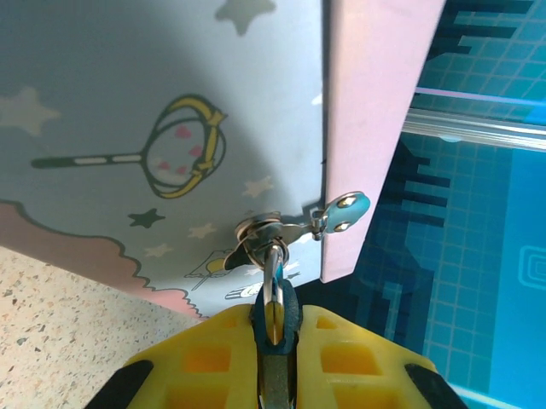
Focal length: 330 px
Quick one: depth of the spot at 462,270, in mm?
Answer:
628 mm from the camera.
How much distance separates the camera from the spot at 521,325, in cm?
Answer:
It's 58.4 cm away.
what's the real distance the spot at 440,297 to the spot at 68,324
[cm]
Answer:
Estimated: 62.7 cm.
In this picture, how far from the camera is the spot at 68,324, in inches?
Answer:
I'd say 6.7 in.
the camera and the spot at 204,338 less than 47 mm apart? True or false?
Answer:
false
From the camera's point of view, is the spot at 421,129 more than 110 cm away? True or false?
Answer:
false
